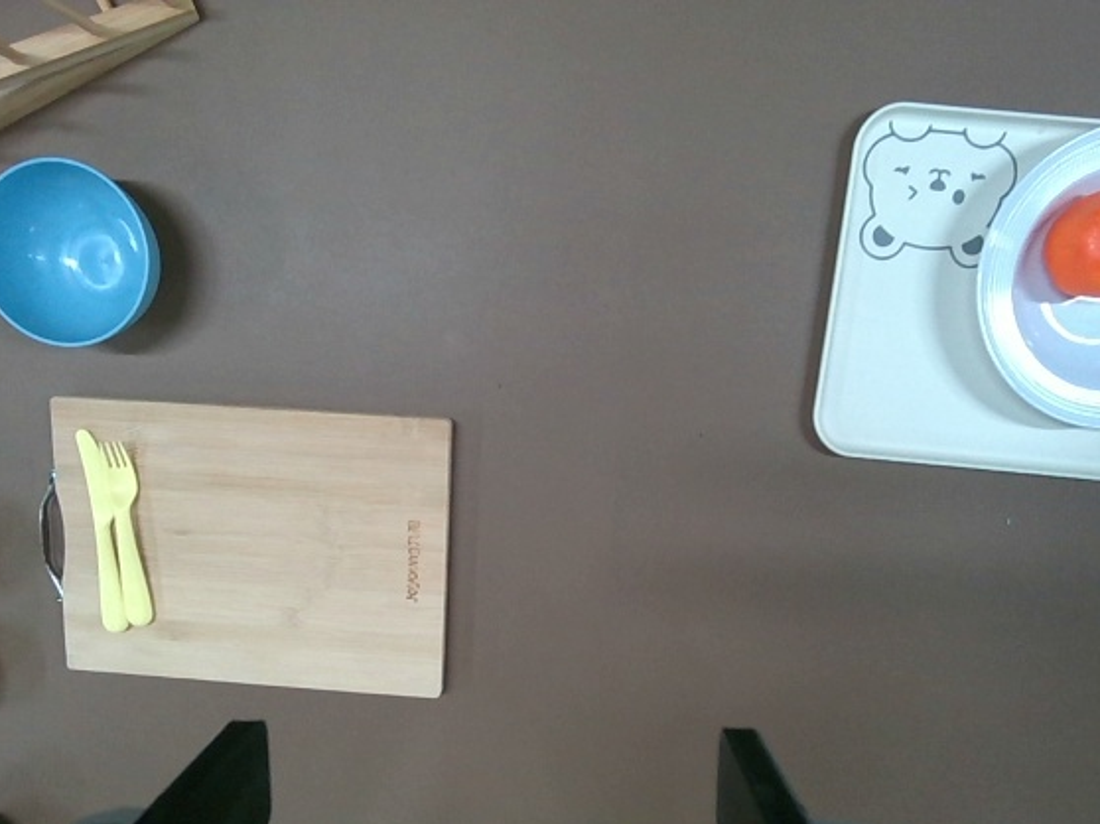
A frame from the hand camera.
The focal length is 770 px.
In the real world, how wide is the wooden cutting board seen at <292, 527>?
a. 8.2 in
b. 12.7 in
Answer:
b.
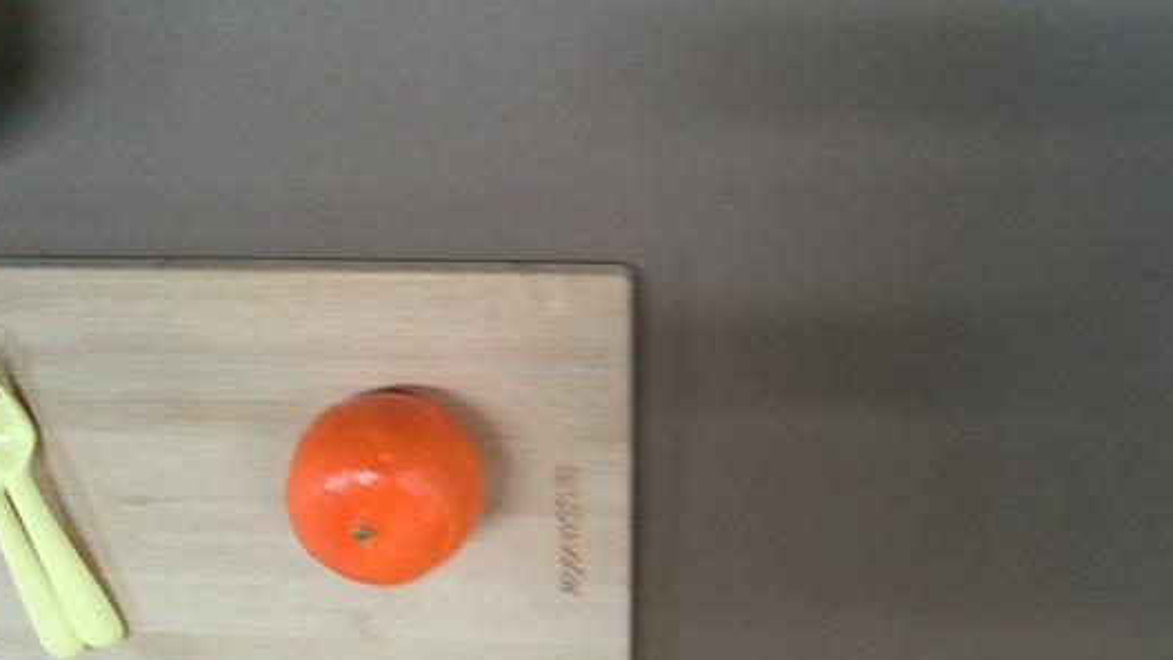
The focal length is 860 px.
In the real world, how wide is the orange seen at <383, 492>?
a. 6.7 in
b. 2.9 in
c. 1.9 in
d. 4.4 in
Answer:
b.
